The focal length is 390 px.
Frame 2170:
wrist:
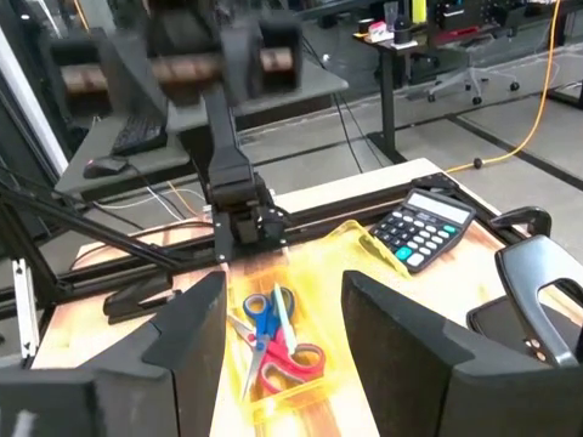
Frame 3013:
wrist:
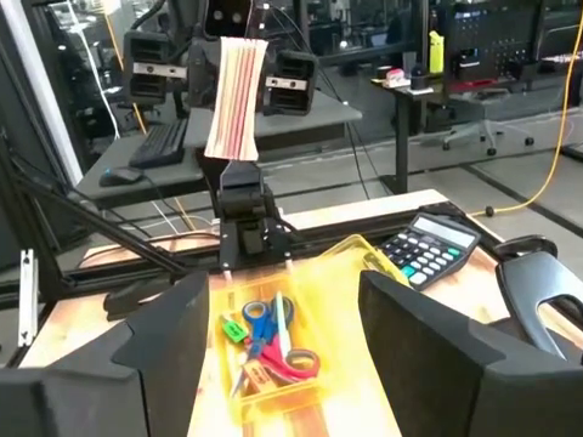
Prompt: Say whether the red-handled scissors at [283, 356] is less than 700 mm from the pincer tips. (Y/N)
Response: Y

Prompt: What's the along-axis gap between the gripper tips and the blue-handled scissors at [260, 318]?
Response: 362 mm

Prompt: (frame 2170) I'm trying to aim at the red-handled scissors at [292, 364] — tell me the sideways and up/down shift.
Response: Right by 37 mm and down by 269 mm

